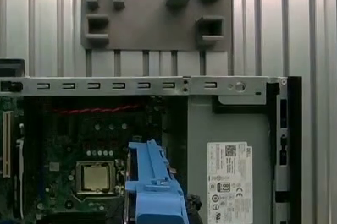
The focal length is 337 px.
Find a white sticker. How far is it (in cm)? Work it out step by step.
Position in the image: (229, 179)
Edges: (207, 183), (252, 183)
Size in the image = 252 − 207 = 45 px
True size ≈ 4.2 cm
Depth = focal length × true size ÷ size in the image = 337 × 4.2 ÷ 45 = 31.5 cm
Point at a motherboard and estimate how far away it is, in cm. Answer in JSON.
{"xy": [94, 172], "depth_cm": 44.5}
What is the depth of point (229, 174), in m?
0.312
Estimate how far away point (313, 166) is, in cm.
47.1
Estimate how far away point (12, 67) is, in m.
0.316
